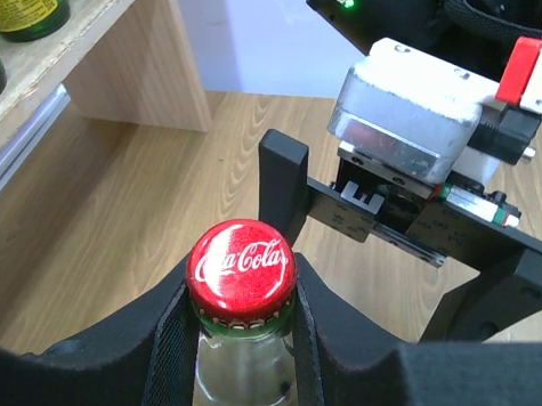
The red cap at x=241, y=265 is roughly 2.7 centimeters across.
Measured from the camera, the red cap at x=241, y=265 is 11.3 centimeters away.
